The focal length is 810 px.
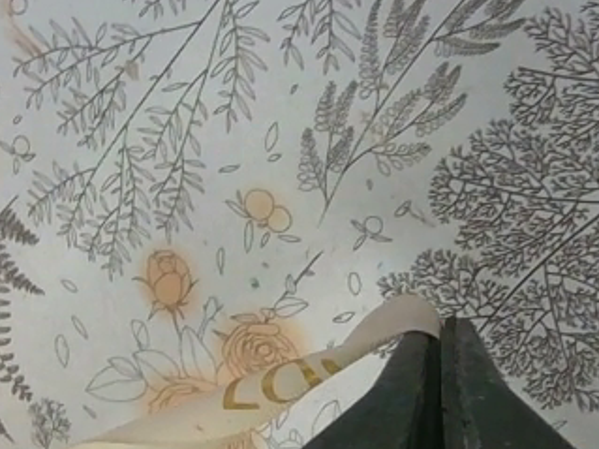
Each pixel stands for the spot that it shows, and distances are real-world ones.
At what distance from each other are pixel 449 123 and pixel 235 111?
65mm

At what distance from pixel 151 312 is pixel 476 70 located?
0.137m

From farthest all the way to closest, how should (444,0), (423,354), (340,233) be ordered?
(340,233), (444,0), (423,354)

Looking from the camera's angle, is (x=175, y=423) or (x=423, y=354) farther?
(x=175, y=423)

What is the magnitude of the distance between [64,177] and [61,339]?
6.0 cm

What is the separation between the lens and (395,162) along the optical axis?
23.1 cm

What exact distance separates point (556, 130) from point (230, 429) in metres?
0.151

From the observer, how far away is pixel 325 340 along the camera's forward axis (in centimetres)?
25.8

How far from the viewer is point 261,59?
24.0 centimetres

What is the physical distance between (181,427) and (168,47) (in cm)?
12.9

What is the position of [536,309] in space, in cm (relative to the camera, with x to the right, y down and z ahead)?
(6.8, 2.4, 22.6)

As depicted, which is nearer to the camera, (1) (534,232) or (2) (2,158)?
(1) (534,232)

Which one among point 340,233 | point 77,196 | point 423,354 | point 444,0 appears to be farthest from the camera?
point 77,196

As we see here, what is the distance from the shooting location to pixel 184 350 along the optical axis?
11.10 inches

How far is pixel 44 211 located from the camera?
0.947 ft

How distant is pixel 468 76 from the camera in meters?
0.216

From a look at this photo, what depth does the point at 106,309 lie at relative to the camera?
0.290m

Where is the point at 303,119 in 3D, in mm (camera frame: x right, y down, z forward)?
(2, -30, 239)

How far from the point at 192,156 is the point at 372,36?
0.229 ft

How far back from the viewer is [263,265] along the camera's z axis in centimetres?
26.0

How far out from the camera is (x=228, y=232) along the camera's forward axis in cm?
26.1

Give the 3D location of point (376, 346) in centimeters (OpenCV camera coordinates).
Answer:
(2.5, 3.8, 25.1)

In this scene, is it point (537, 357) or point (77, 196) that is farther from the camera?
point (77, 196)
